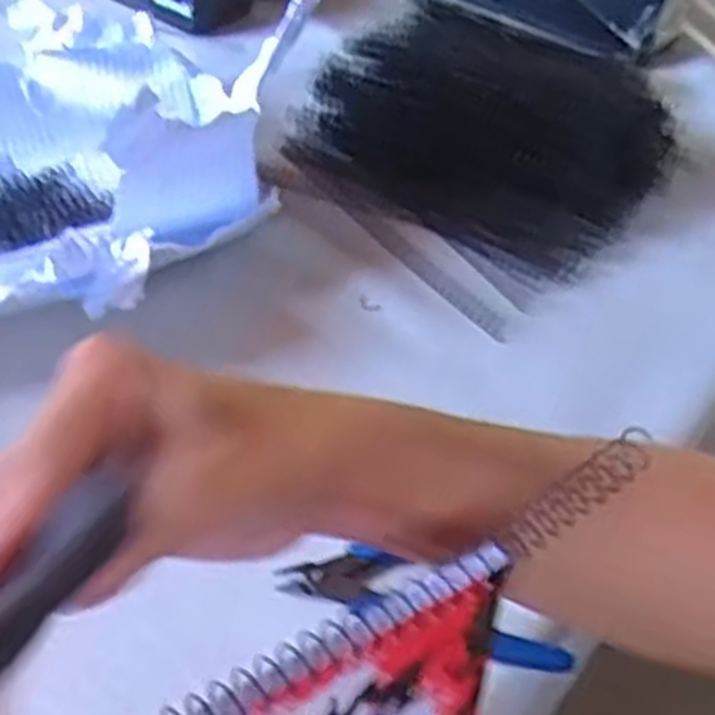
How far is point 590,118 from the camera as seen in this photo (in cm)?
65.3

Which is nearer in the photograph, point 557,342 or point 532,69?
point 557,342

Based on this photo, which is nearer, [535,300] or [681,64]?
[535,300]

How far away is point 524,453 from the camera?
0.314 m

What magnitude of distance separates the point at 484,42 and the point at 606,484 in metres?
0.508

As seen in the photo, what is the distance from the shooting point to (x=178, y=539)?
0.790ft

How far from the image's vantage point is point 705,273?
0.704 meters

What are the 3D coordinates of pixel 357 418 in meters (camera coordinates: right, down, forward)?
(0.000, 0.018, 0.292)

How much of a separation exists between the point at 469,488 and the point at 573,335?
32.4cm

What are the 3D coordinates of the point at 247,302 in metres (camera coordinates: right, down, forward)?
(-0.064, -0.032, 0.555)

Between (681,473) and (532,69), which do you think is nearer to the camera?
(681,473)

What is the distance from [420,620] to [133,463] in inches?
3.38

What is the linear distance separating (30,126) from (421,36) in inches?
11.51

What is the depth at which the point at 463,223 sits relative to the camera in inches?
24.62

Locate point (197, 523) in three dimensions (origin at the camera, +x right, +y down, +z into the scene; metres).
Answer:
(-0.040, 0.041, 0.245)

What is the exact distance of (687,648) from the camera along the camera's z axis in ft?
1.138

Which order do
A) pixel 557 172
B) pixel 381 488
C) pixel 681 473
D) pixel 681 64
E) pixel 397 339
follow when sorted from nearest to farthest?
pixel 381 488, pixel 681 473, pixel 397 339, pixel 557 172, pixel 681 64

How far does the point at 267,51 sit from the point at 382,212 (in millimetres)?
131

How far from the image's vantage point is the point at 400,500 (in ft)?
0.959

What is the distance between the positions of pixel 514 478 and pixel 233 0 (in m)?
0.634

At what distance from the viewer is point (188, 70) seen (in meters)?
0.589

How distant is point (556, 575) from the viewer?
316 millimetres

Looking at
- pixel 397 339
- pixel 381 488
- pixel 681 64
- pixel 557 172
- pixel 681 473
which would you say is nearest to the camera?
pixel 381 488
